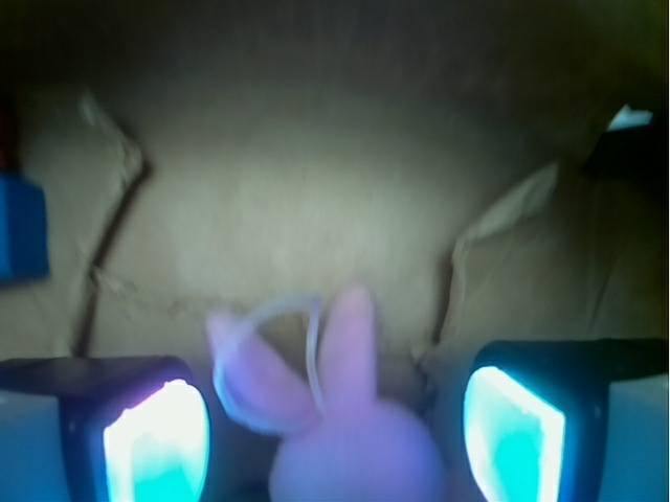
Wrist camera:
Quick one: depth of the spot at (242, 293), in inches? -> ~4.0 inches.
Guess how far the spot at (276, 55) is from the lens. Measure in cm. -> ~10.4 centimeters.
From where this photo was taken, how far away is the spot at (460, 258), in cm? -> ~10.6 centimeters.
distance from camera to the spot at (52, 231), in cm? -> ~10.1 centimeters.
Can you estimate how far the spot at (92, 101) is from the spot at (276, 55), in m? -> ~0.062 meters.
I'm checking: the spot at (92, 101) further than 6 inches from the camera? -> No.
